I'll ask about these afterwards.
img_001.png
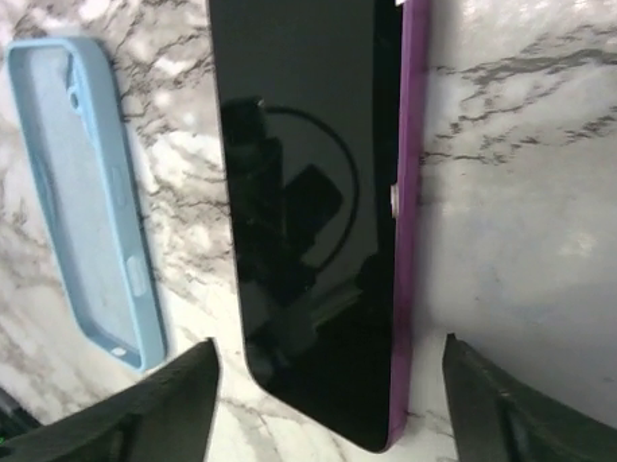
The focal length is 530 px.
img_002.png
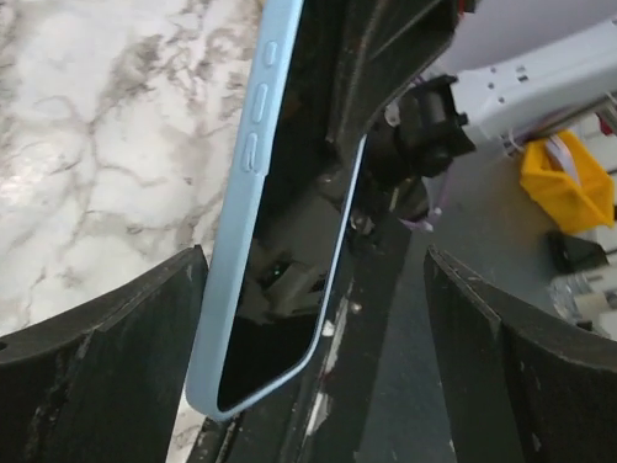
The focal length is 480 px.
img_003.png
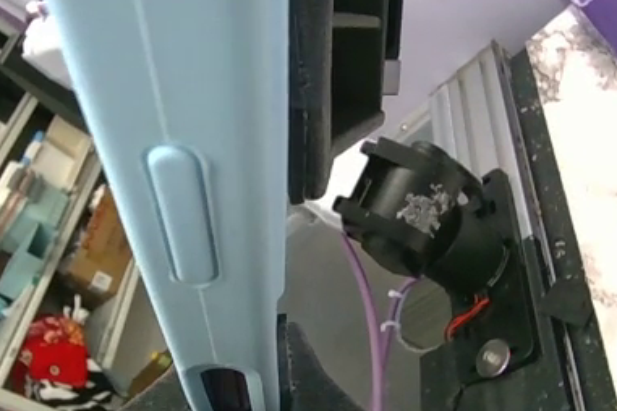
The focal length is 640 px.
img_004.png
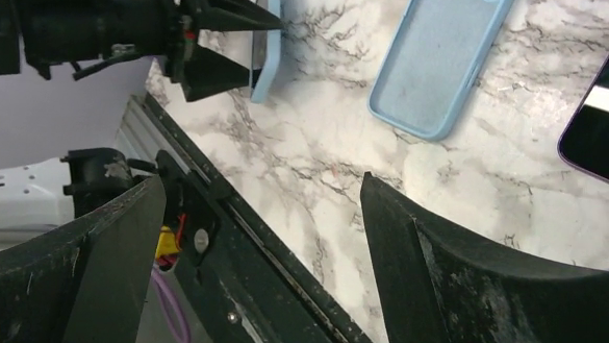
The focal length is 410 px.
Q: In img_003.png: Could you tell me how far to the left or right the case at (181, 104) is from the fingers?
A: 0.1 in to the left
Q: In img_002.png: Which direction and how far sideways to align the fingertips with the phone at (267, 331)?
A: 0.6 in to the left
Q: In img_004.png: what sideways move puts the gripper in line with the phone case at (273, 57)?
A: 0.1 in to the right
